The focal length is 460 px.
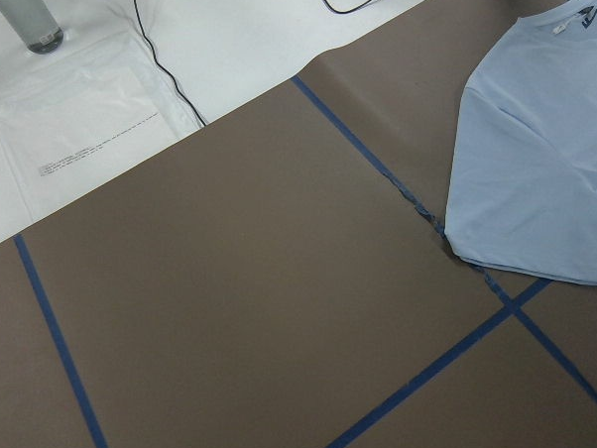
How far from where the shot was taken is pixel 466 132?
0.568 metres

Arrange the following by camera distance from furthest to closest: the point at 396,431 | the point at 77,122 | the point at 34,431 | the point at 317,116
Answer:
the point at 77,122, the point at 317,116, the point at 34,431, the point at 396,431

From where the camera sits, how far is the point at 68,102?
2.613 feet

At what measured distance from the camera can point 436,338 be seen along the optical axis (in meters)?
0.457

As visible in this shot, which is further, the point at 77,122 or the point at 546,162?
the point at 77,122

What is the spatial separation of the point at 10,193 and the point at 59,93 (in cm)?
20.4

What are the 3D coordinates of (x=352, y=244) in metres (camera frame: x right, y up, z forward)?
(0.060, -0.023, 0.512)

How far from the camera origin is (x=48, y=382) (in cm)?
47.1

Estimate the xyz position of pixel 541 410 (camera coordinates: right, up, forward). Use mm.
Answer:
(223, -172, 419)

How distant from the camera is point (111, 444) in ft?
1.439

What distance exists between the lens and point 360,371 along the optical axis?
449 millimetres

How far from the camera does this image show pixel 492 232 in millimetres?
504

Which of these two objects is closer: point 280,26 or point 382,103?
point 382,103

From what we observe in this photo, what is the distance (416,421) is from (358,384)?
6.1cm

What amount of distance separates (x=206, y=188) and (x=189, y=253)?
86 mm

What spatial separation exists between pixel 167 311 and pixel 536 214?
0.417m

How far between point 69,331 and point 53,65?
1.865 feet

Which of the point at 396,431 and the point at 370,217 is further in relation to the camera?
the point at 370,217

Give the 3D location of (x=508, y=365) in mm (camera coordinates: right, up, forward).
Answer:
(201, -136, 440)

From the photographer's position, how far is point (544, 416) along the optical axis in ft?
1.367

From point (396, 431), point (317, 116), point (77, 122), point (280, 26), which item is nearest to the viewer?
point (396, 431)

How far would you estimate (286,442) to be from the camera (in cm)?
42.6

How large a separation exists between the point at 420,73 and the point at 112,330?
19.53 inches
